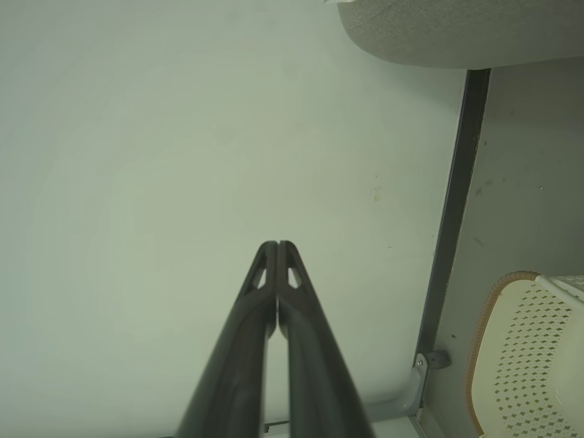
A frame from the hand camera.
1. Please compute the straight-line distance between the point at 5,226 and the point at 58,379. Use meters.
Best guess: 0.405 m.
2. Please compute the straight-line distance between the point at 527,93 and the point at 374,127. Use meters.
Best guess: 0.261 m.
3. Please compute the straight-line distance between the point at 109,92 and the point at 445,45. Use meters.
Best guess: 0.504 m.
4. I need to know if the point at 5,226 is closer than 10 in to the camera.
No
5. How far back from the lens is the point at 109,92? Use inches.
It's about 19.5 in away.
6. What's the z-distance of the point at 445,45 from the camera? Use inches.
Maybe 13.5 in.
